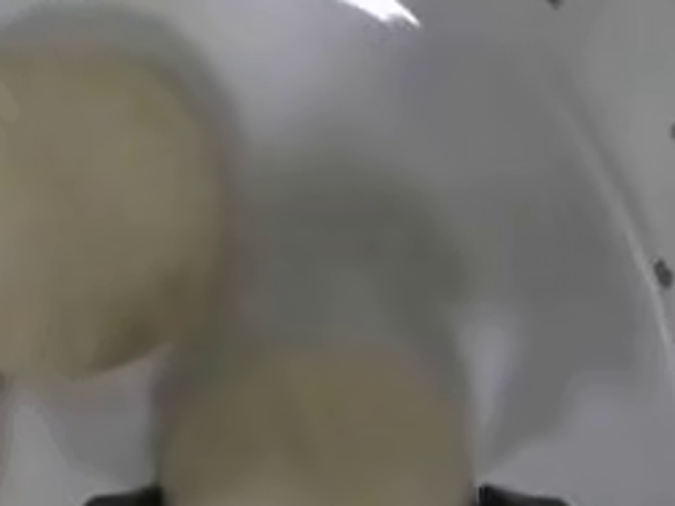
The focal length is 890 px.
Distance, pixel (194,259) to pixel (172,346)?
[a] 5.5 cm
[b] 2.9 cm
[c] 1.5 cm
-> b
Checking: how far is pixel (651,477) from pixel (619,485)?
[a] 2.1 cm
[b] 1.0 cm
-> b
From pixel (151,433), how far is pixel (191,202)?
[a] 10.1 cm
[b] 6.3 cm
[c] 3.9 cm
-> b
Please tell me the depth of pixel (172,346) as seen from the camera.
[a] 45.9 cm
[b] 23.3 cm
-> b
